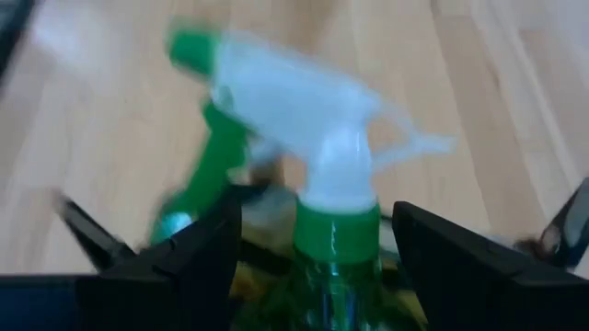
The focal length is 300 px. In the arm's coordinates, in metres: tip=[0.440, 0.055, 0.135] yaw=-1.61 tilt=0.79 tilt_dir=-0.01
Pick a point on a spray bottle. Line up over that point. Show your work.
Spray bottle: at (336, 275)
Going straight down, the gripper lands at: (322, 214)
Gap right in the picture ~ 0.003 m
Gap up in the picture ~ -0.021 m
Picture right, in the arm's axes = (cos(yaw), sin(yaw)) = (cos(-1.61), sin(-1.61)) = (-0.039, -0.999)
Picture up, in the arm's axes = (-sin(yaw), cos(yaw)) = (0.999, -0.039)
Move = gap right * picture right + gap up * picture up = 0.003 * (-0.039, -0.999) + (-0.021) * (0.999, -0.039) = (-0.021, -0.002) m
New position = tip + move = (0.440, 0.055) + (-0.021, -0.002) = (0.419, 0.053) m
Length of the move = sqrt((-0.021)**2 + (-0.002)**2) = 0.021 m
Lined up to begin with (within 0.02 m)? 0.021 >= 0.02, so no
